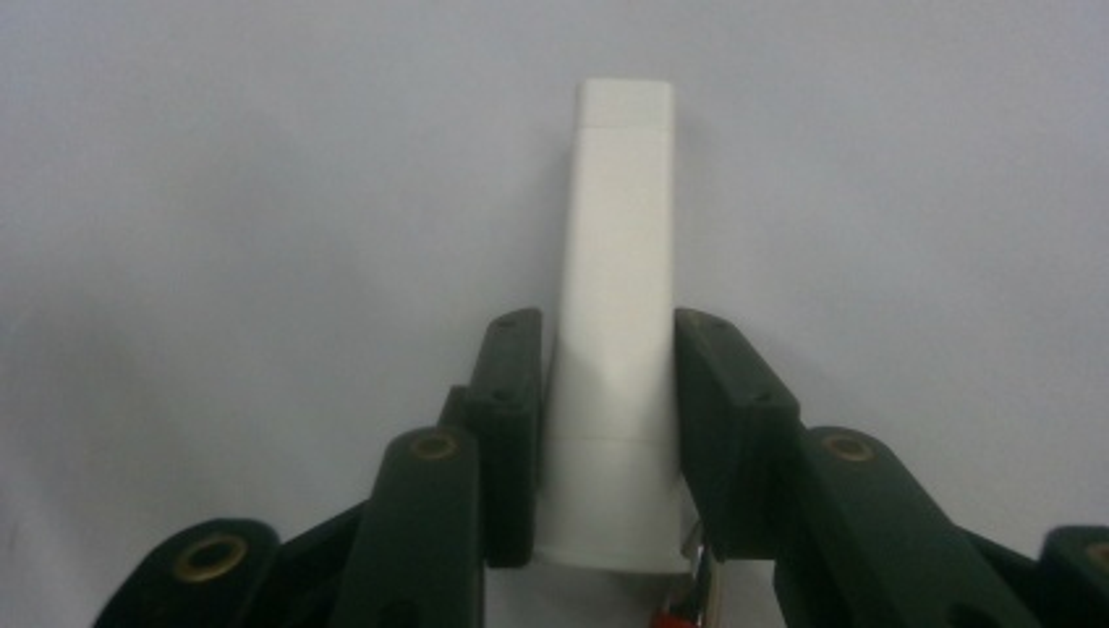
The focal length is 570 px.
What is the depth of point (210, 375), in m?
0.123
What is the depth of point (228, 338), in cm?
12.5
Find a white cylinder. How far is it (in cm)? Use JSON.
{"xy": [610, 480], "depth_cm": 7.7}
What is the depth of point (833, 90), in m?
0.128
